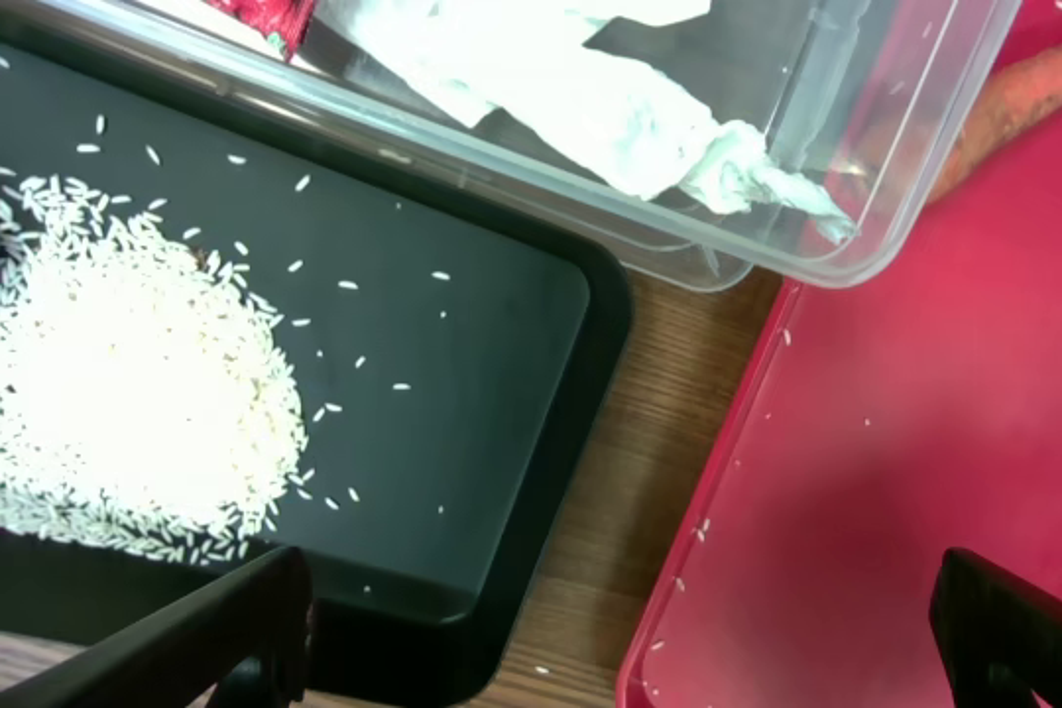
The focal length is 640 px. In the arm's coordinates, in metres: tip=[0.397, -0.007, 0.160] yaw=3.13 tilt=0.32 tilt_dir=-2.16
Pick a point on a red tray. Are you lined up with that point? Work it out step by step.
Red tray: pixel (996, 404)
Spot straight below the gripper: (551, 363)
Gap right in the picture ≈ 0.209 m
Gap up in the picture ≈ -0.026 m
Picture right, in the arm's axes = (cos(yaw), sin(yaw)) = (cos(3.13), sin(3.13)) = (-1.000, 0.012)
Picture up, in the arm's axes = (-sin(yaw), cos(yaw)) = (-0.012, -1.000)
Move = gap right × picture right + gap up × picture up = 0.209 × (-1.000, 0.012) + (-0.026) × (-0.012, -1.000) = (-0.209, 0.029) m
Target = tip + move = (0.397, -0.007) + (-0.209, 0.029) = (0.188, 0.022) m
Length of the move = √((-0.209)² + 0.029²) = 0.211 m
Lined up (within 0.02 m)? 0.211 ≥ 0.02, so no
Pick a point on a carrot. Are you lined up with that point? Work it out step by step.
Carrot: pixel (1041, 85)
Spot straight below the gripper: (551, 363)
Gap right in the picture ≈ 0.188 m
Gap up in the picture ≈ 0.110 m
Picture right, in the arm's axes = (cos(yaw), sin(yaw)) = (cos(3.13), sin(3.13)) = (-1.000, 0.012)
Picture up, in the arm's axes = (-sin(yaw), cos(yaw)) = (-0.012, -1.000)
Move = gap right × picture right + gap up × picture up = 0.188 × (-1.000, 0.012) + 0.110 × (-0.012, -1.000) = (-0.189, -0.108) m
Target = tip + move = (0.397, -0.007) + (-0.189, -0.108) = (0.208, -0.115) m
Length of the move = √((-0.189)² + (-0.108)²) = 0.218 m
Lined up (within 0.02 m)? 0.218 ≥ 0.02, so no
